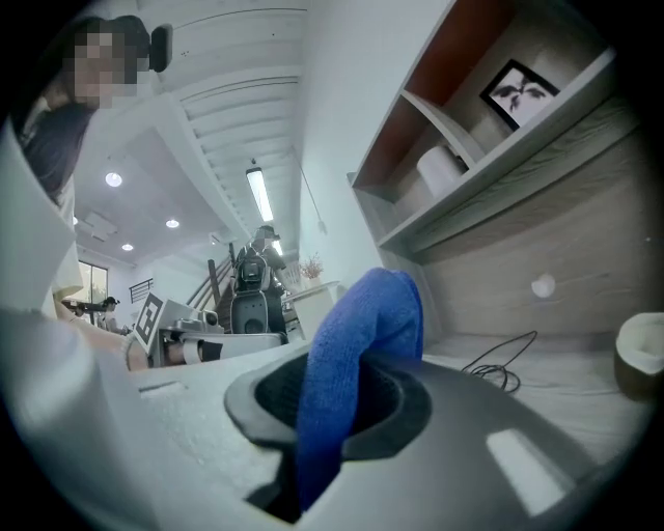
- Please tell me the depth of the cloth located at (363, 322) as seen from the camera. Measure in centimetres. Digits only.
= 8
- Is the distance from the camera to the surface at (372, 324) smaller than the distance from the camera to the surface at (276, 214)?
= Yes.
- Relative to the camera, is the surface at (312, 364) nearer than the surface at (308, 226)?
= Yes.
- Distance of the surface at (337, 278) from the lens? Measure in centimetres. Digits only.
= 165
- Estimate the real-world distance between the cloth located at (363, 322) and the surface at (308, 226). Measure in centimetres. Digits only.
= 231
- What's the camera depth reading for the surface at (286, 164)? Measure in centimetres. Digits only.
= 208
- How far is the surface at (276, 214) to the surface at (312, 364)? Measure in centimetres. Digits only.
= 351
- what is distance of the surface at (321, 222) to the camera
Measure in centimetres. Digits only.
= 164
